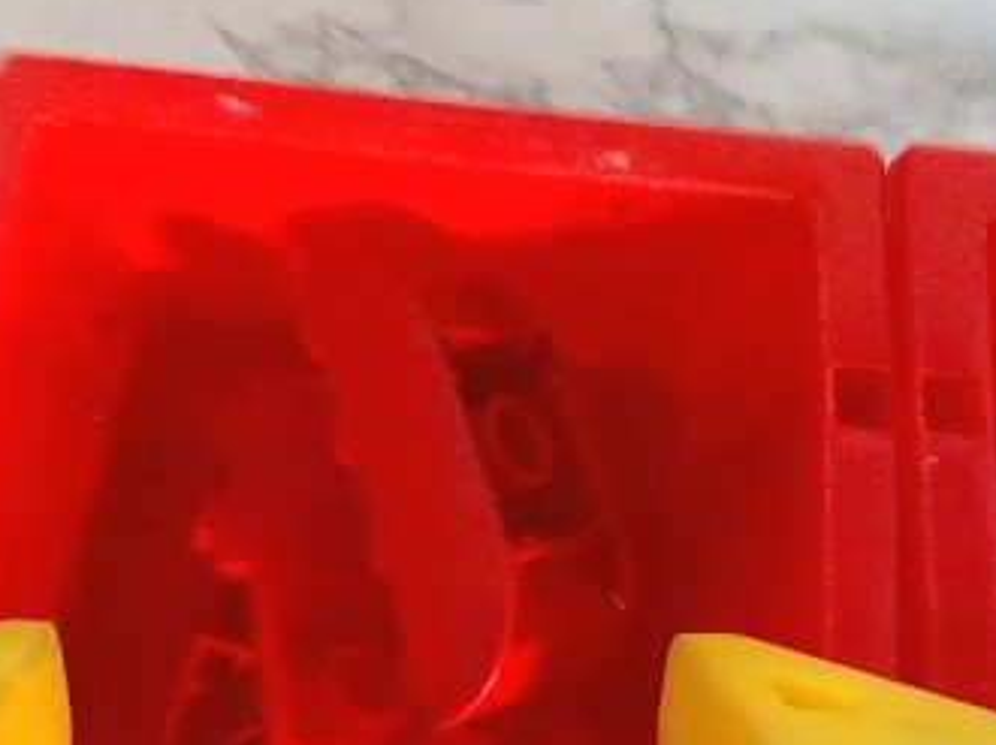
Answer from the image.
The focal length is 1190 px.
The displacement from the fingertips to the containers at (390, 149) in the end-effector frame is 3 millimetres right, 17 millimetres up and 76 millimetres forward.
